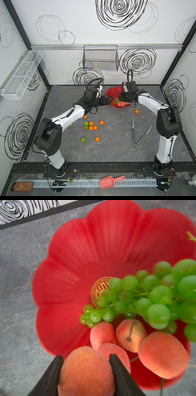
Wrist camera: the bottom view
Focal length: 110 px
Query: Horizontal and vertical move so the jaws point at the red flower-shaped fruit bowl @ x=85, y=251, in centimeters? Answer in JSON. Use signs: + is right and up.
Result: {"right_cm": 0.2, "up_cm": 6.7}
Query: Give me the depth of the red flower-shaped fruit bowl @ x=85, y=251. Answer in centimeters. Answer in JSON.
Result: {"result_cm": 21.0}
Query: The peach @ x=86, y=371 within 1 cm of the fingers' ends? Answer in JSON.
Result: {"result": false}
